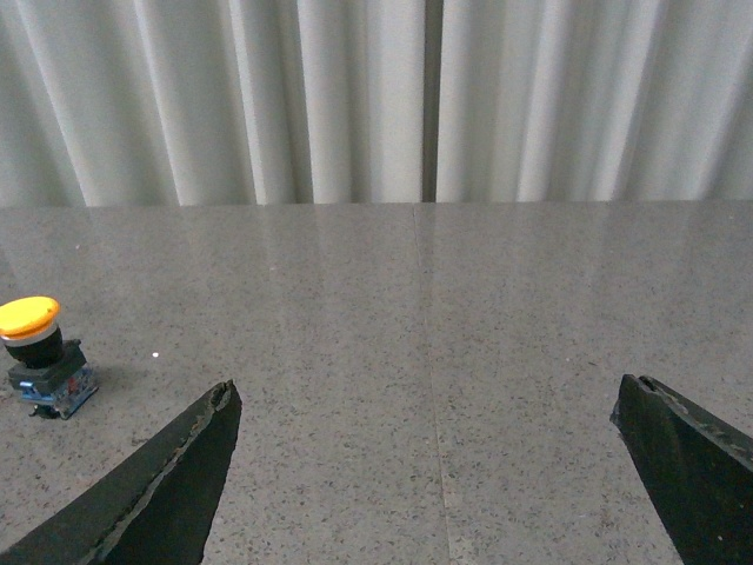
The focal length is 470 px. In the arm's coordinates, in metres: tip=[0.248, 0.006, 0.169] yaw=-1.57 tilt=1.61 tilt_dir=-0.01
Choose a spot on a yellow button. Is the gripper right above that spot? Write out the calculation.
Yellow button: pixel (27, 317)
Where the gripper would land: below the image
Gap right in the image: about -0.223 m
Gap up in the image: about 0.163 m
Image right, in the arm's axes = (cos(yaw), sin(yaw)) = (cos(-1.57), sin(-1.57)) = (0.001, -1.000)
Image up, in the arm's axes = (-sin(yaw), cos(yaw)) = (1.000, 0.001)
Move = gap right * image right + gap up * image up = -0.223 * (0.001, -1.000) + 0.163 * (1.000, 0.001) = (0.163, 0.223) m
New position = tip + move = (0.248, 0.006) + (0.163, 0.223) = (0.411, 0.229) m
Distance to move = sqrt(0.163^2 + 0.223^2) = 0.276 m
Lined up (within 0.02 m)? 0.276 >= 0.02, so no
